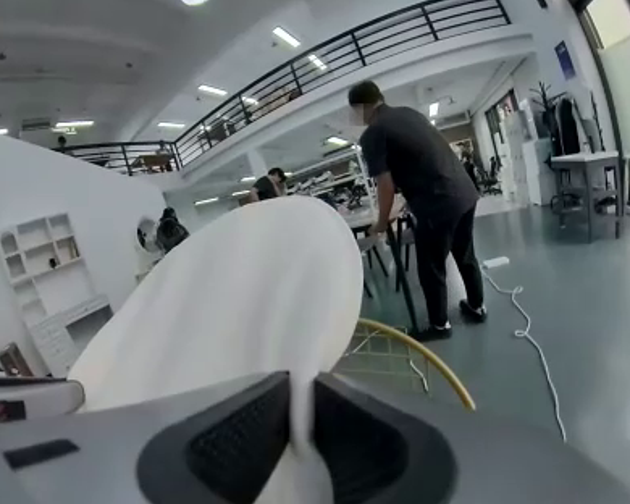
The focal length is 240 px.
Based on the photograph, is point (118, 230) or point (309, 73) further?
point (309, 73)

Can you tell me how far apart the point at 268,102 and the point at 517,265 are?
4443mm

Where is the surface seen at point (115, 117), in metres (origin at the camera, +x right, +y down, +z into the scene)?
(-4.945, -3.405, 4.572)

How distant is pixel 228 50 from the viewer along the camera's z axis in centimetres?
384.4

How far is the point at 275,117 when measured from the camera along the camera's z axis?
3.876 m

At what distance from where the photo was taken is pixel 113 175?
2.752 metres

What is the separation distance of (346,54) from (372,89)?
127.11 inches

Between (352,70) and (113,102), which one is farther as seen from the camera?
(113,102)

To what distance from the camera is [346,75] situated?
325.6 cm

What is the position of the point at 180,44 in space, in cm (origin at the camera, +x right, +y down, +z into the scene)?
(-263.0, -412.6, 356.5)

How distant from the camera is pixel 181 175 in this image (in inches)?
197.72

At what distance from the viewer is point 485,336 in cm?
113.7

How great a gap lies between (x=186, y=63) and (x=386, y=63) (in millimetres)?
4054

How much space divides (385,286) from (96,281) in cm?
329.8

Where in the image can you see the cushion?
[241, 289]

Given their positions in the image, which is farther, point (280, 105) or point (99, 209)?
point (280, 105)

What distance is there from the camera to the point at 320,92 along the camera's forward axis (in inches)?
137.40

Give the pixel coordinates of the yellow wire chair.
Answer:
[425,364]

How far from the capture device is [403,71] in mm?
3035
